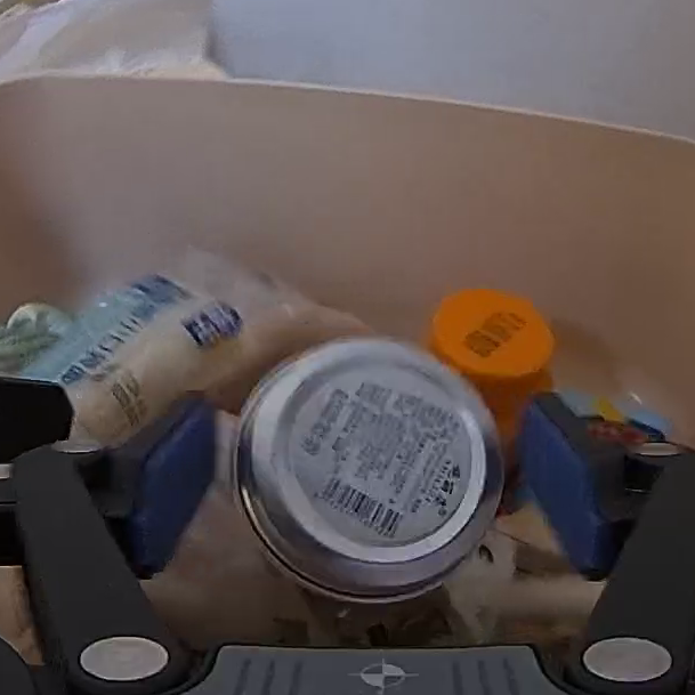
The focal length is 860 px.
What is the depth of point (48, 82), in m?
0.277
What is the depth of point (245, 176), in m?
0.280
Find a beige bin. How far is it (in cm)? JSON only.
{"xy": [662, 259], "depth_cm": 25.6}
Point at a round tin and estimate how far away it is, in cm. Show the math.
Location: (364, 445)
Edges: (295, 358), (442, 578)
Size in pixels = sqrt((442 - 295)^2 + (578 - 358)^2) = 265 px
Physical size: about 4.1 cm
Depth = focal length * physical size / size in pixels = 860 * 4.1 / 265 = 13.3 cm
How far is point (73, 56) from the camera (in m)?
0.316
